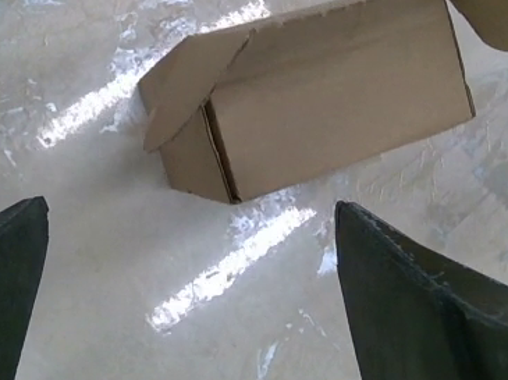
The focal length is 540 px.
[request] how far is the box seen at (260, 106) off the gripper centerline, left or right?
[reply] It's 23 mm right.
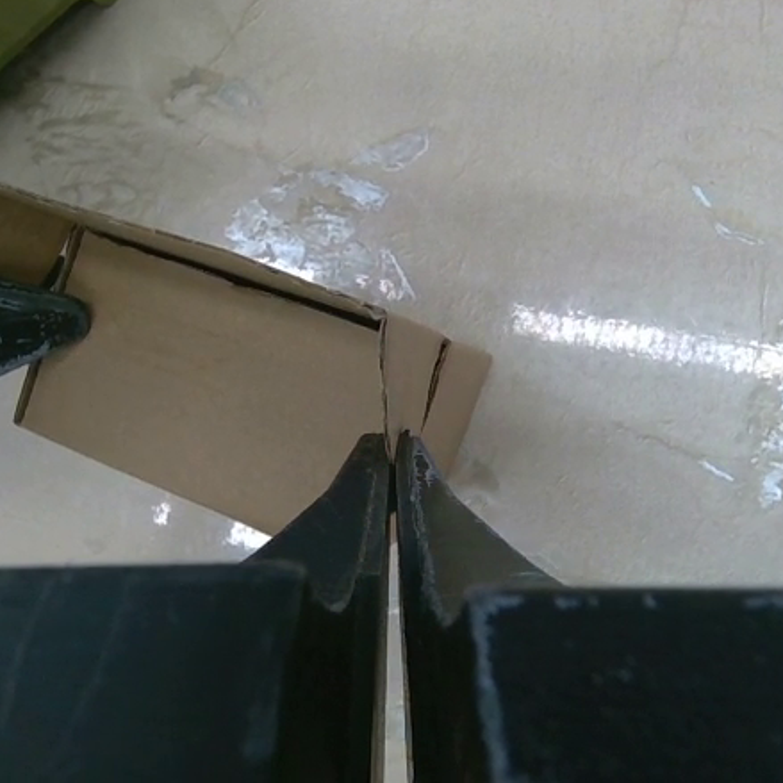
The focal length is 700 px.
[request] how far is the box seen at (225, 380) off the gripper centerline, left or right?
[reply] It's 42 mm left.
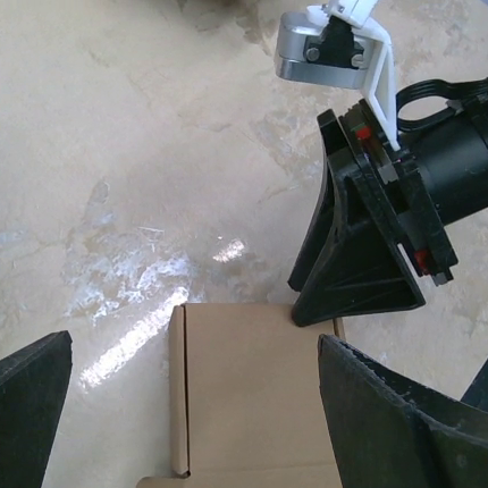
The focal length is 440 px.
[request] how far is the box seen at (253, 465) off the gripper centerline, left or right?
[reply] It's 29 mm right.
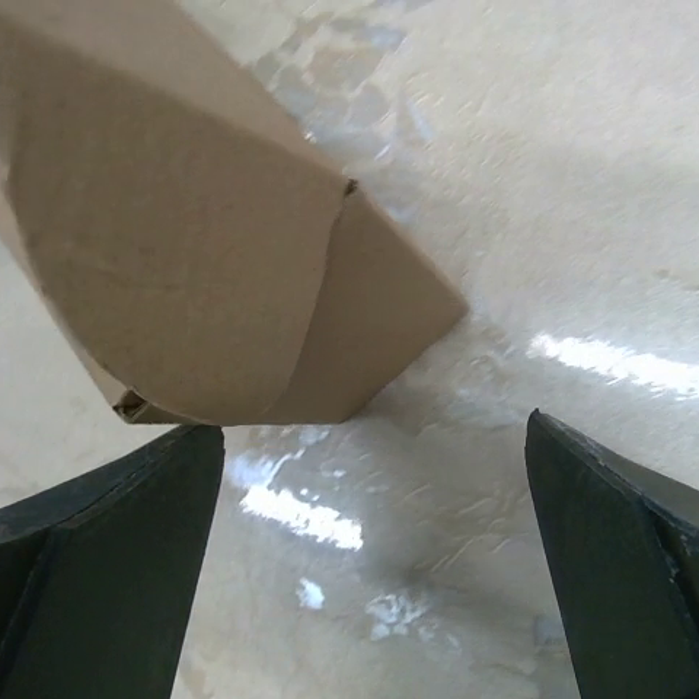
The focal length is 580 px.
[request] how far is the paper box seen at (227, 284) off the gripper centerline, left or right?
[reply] It's 23 mm left.
